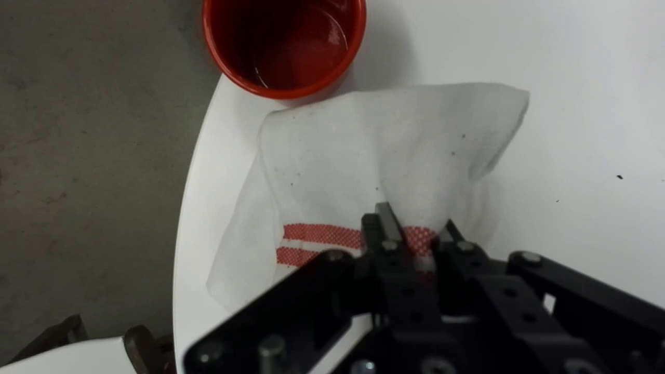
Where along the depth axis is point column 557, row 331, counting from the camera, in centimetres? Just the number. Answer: 8.5
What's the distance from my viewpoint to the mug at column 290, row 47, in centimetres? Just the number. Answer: 29.1
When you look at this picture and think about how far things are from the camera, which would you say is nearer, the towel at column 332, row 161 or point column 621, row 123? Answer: towel at column 332, row 161
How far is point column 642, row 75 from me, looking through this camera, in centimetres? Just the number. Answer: 27.7
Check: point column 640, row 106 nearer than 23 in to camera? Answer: yes
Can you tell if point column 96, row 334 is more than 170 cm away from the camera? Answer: no
